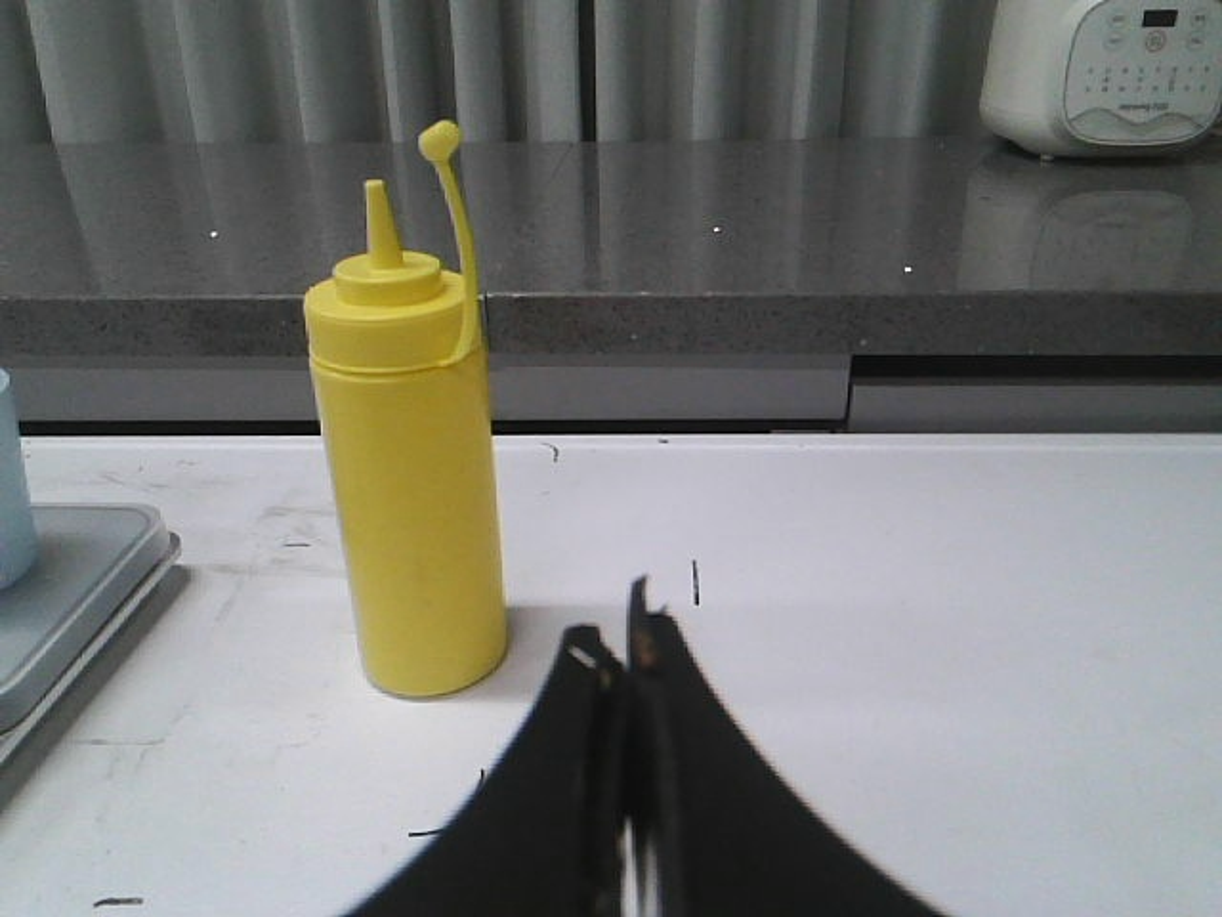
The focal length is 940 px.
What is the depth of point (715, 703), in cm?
9.1
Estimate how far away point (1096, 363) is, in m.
0.577
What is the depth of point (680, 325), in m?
0.564
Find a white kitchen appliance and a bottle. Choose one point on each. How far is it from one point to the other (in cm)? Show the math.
White kitchen appliance: at (1089, 77), depth ≈ 84.0 cm
Bottle: at (392, 323), depth ≈ 31.5 cm
Offset in the image plane ≈ 57.3 cm
Depth offset = 84.0 − 31.5 = 52.5 cm
Total distance = √(offset in the image plane² + depth offset²) = √(57.3² + 52.5²) = 77.7 cm
